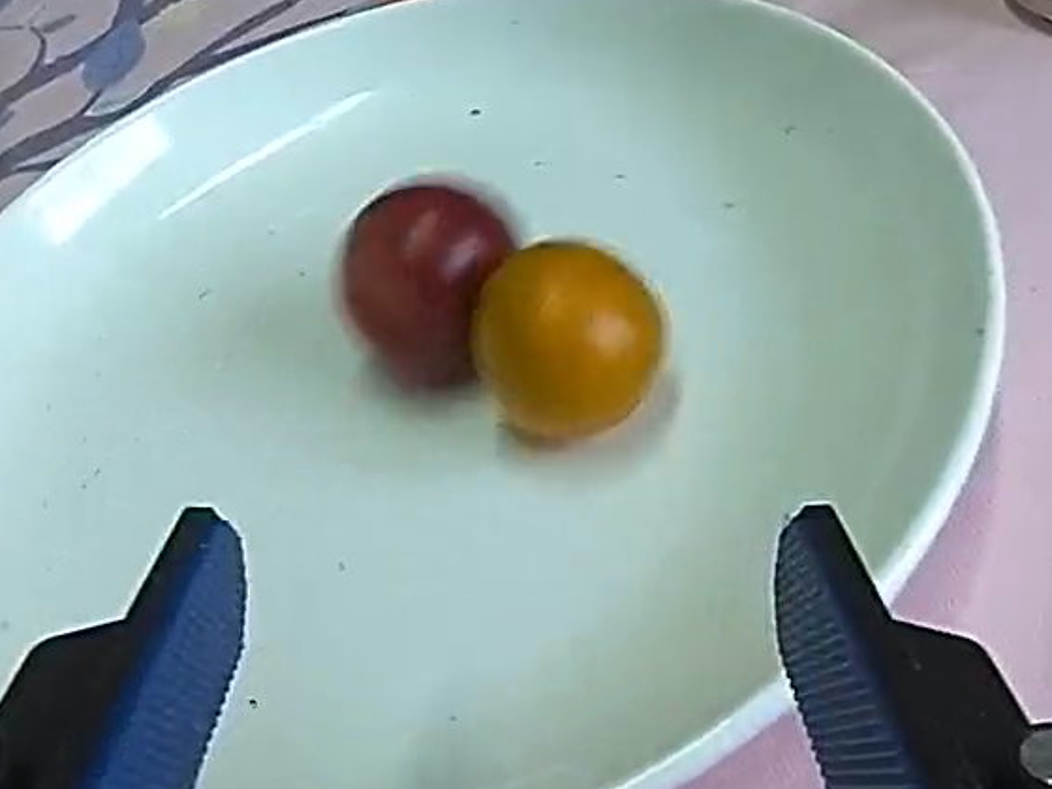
quick one: in the image, would the orange @ (564, 318) go down or up to get to the white oval plate @ (491, 641)?
down

is the orange @ (564, 318) too wide for a gripper opening of 1.7 cm?
yes

